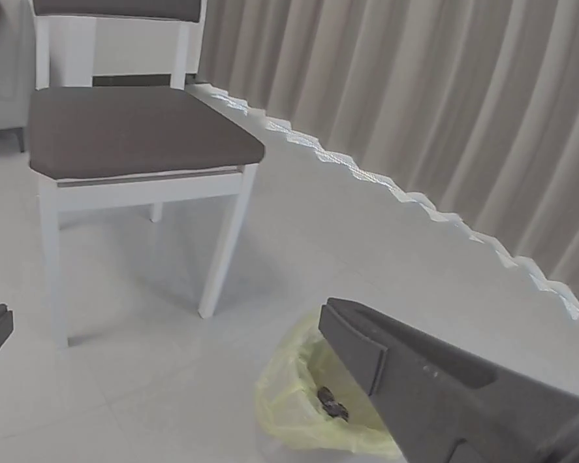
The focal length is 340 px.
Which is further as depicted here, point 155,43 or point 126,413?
point 155,43

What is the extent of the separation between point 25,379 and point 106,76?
1813 mm

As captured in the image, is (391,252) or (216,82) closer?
(391,252)

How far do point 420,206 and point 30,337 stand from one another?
1.565 meters

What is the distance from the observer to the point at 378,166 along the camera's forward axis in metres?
1.680

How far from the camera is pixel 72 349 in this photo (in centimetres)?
58.0

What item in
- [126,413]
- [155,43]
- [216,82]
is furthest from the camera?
[216,82]

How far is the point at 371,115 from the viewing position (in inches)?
67.32

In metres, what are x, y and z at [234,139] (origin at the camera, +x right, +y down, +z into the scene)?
(-0.082, -0.143, 0.520)

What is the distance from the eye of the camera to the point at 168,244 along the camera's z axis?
0.925 meters

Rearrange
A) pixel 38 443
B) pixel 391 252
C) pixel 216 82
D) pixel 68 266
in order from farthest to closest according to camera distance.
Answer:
pixel 216 82 > pixel 391 252 > pixel 68 266 > pixel 38 443

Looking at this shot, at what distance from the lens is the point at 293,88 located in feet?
6.320

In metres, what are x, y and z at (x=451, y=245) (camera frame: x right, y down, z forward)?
(0.642, 0.077, 1.393)

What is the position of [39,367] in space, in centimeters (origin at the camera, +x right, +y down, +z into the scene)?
(-43.3, 29.1, 51.9)

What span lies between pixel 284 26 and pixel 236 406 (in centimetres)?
189.6

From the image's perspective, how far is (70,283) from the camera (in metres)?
0.699

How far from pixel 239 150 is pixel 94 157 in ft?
0.708

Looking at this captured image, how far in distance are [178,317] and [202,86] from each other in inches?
79.34

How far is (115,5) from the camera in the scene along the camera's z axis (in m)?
0.502

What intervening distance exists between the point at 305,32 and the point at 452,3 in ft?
2.635

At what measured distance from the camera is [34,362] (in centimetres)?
52.1

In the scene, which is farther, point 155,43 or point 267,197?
point 155,43

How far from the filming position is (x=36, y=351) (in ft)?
1.762
